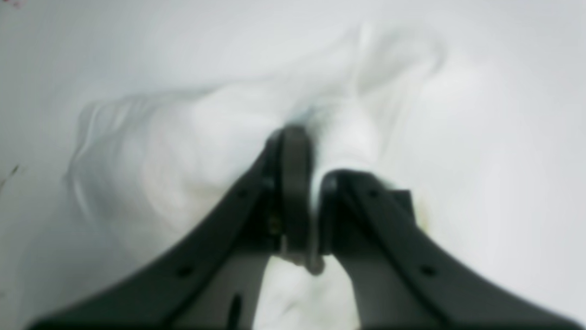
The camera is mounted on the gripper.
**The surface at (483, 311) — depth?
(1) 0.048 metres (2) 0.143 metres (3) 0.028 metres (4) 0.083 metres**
(1) 0.048 metres

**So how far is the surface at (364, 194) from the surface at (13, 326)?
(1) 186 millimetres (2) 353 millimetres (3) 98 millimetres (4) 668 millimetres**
(2) 353 millimetres

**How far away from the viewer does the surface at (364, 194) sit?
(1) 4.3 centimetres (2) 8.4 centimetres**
(2) 8.4 centimetres

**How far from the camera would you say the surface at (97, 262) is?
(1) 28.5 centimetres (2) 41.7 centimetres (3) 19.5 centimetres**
(1) 28.5 centimetres

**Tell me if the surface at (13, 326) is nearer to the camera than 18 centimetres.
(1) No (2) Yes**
(1) No

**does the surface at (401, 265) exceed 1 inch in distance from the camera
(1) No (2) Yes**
(2) Yes

